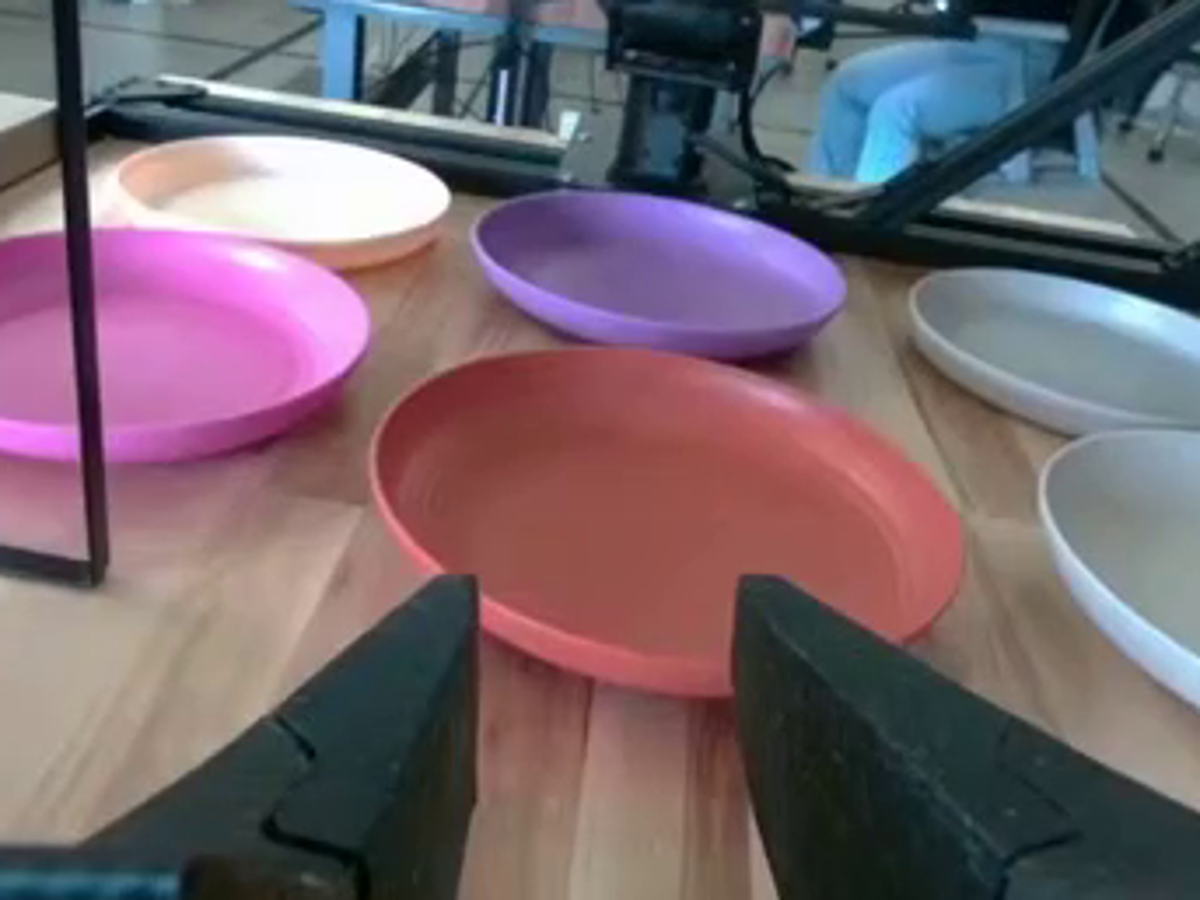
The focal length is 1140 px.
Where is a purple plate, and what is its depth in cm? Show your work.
Location: (638, 267)
Edge pixels: (478, 250), (846, 298)
Apparent span = sqrt((846 - 478)^2 + (298 - 250)^2) = 371 px
Actual span: about 18.9 cm
Depth = focal length * actual span / apparent span = 1140 * 18.9 / 371 = 58.1 cm
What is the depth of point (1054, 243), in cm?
75.0
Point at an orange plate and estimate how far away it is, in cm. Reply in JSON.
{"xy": [606, 478], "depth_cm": 43.4}
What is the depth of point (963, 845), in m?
0.06
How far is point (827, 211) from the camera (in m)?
0.72
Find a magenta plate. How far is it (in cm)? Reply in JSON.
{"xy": [236, 327], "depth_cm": 51.3}
